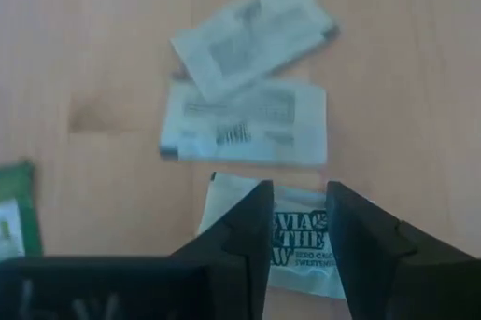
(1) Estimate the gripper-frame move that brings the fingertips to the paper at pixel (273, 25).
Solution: Left 10 mm, up 61 mm, forward 40 mm
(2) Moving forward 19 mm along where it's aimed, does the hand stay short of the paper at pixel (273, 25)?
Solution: Yep
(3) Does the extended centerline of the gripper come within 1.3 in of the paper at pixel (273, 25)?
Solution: Nope
